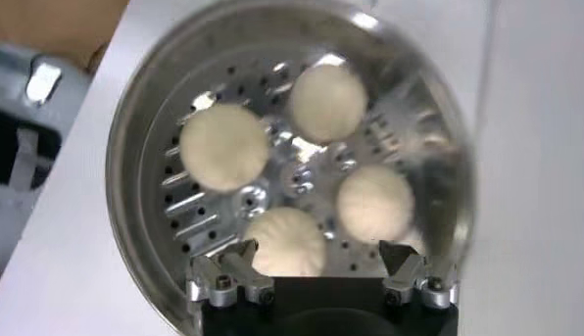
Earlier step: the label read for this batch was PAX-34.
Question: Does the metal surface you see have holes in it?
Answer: Yes, it has holes.

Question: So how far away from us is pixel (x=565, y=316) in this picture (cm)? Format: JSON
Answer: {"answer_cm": 39.7}

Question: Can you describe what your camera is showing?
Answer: My gripper is over a round, shiny metal steamer with holes in its base, holding pale round buns, on a white surface.

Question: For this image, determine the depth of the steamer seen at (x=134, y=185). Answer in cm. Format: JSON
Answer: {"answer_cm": 25.2}

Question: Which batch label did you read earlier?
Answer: The batch label I read earlier was PAX-34.

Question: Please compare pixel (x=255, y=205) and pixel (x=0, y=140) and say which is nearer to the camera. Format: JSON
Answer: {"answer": "pixel (x=255, y=205)"}

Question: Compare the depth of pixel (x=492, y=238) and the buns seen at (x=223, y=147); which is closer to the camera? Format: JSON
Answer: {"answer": "buns seen at (x=223, y=147)"}

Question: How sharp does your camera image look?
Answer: The image is somewhat soft and blurry, with bright glints on the shiny metal.

